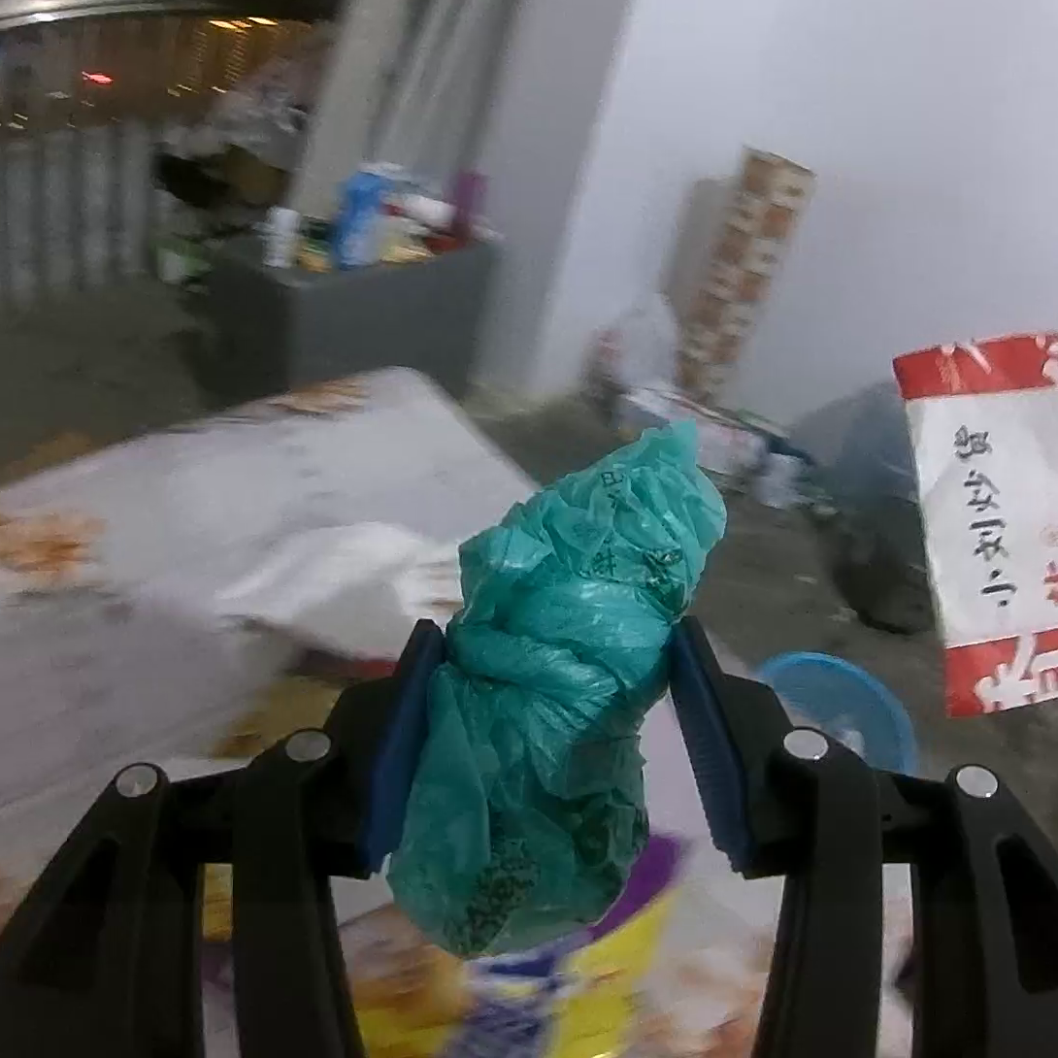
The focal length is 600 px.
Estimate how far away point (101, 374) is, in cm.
122.0
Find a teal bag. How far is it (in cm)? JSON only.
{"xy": [526, 818], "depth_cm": 8.9}
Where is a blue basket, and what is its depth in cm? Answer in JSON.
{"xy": [823, 691], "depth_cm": 76.4}
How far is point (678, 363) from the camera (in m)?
1.698
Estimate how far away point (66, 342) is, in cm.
129.0
